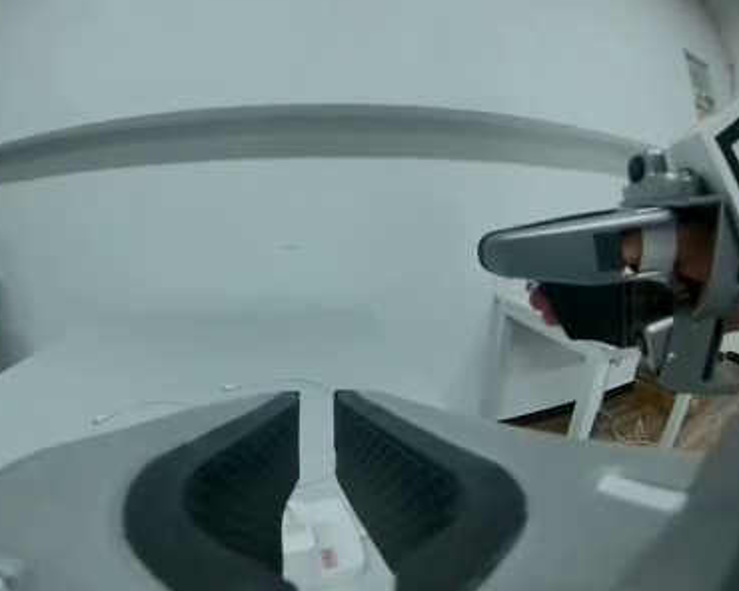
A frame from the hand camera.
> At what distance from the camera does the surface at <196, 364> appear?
Approximately 65 cm
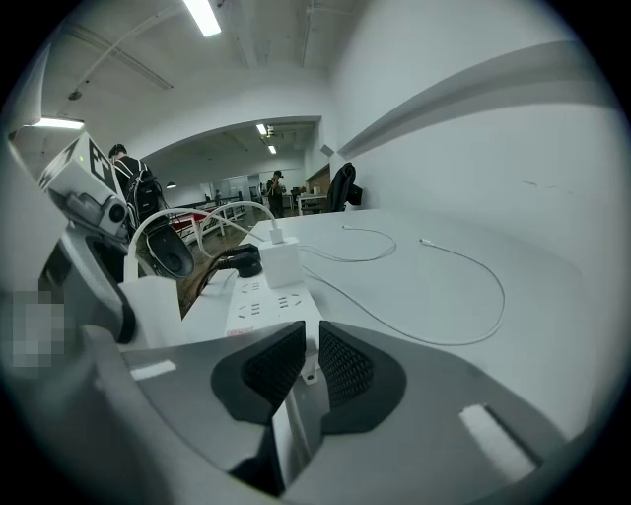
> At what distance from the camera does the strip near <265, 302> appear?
Approximately 15 cm
